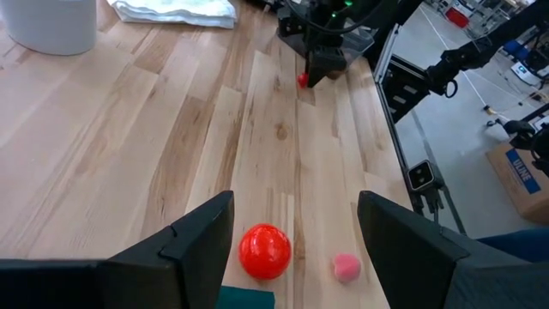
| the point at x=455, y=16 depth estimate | 461.3 centimetres |
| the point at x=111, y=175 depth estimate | 29.1 centimetres |
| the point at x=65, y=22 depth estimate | 32.3 centimetres |
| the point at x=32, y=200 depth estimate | 24.9 centimetres |
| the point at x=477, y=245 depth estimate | 6.5 centimetres |
